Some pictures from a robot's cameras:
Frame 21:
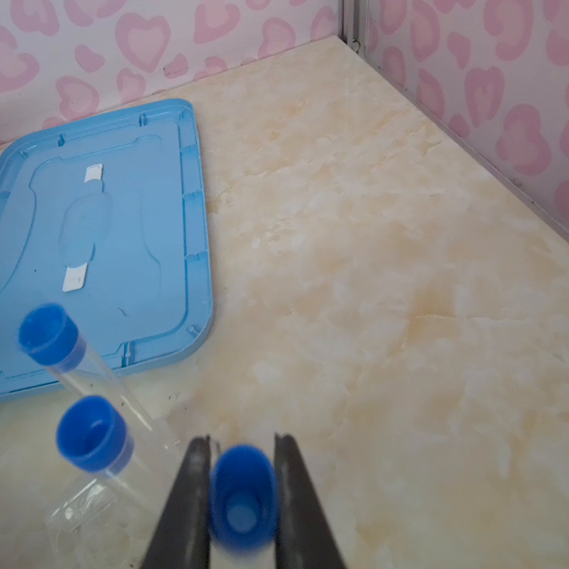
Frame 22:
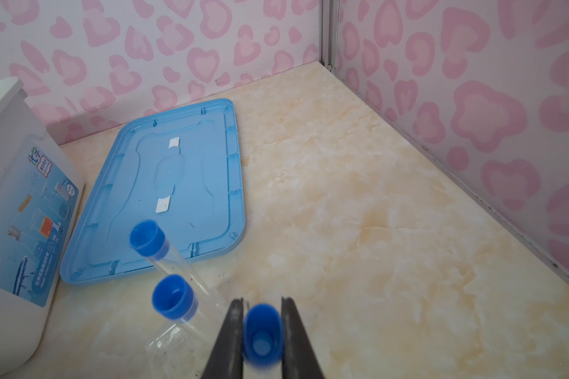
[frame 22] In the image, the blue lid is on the left.
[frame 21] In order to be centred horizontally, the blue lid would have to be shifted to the right.
